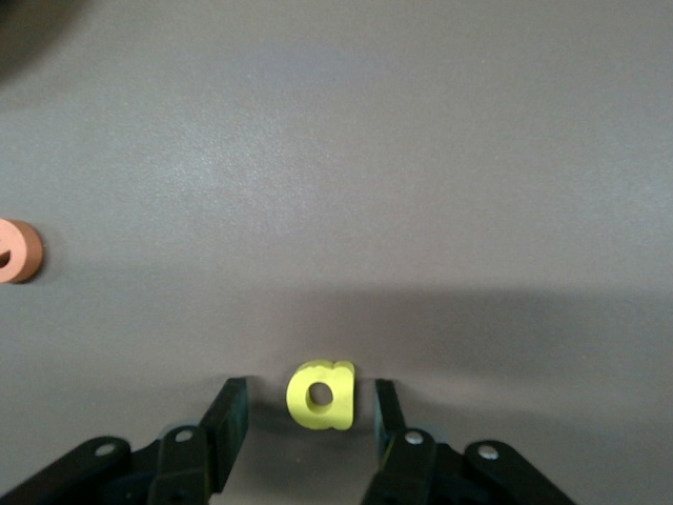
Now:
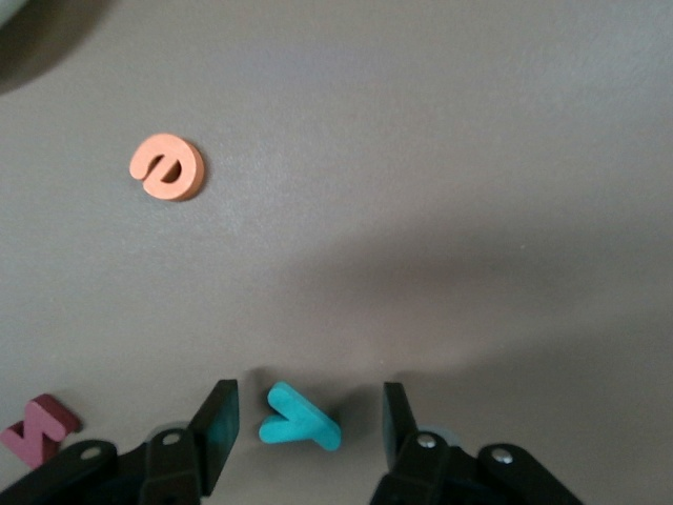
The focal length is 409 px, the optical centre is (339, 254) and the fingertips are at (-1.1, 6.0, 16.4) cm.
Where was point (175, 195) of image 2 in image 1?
[8, 278]
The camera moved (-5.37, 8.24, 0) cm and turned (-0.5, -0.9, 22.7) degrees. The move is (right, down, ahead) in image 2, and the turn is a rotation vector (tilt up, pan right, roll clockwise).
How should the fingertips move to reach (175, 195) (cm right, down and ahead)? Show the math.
In image 1: (8, 278)
Lens distortion: small
Without the rotation = (8, 278) rotated by (0.5, 0.9, -22.7) degrees = (52, 397)
Parallax in y = 397 - 195 = 202 px
Pixels from centre = 397 - 254 = 143 px
Depth = (focal length * move down - pixels from centre * move ahead) / parallax = (409 * 8.24 - 143 * 0) / 202 = (3370.16 - 0) / 202 = 3370.16 / 202 = 16.7 cm
Right of the camera = (x - centre x) * depth / focal length = (175 - 339) * 16.7 / 409 = -6.7 cm
Down from the camera = (y - centre y) * depth / focal length = (195 - 254) * 16.7 / 409 = -2.4 cm
Offset = (right, down, depth) - fingertips = (-6.7, -2.4, 16.7) - (-1.1, 6.0, 16.4) = (-5.6, -8.4, 0.3) cm
If I closed now, would that point be between the fingertips? no
